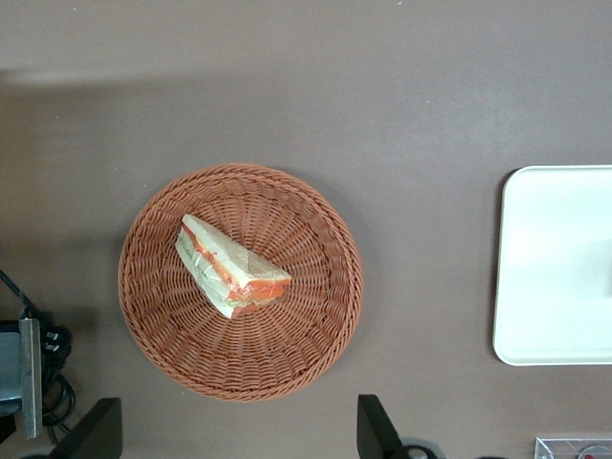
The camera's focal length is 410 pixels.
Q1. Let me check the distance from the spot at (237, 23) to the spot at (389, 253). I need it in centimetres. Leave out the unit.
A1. 34.0

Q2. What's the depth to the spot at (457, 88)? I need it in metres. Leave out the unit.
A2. 0.506

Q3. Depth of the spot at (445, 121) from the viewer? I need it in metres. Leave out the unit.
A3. 0.511

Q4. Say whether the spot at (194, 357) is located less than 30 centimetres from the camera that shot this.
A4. no

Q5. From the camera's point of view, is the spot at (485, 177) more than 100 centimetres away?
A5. no

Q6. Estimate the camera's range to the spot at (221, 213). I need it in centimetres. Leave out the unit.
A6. 50.8

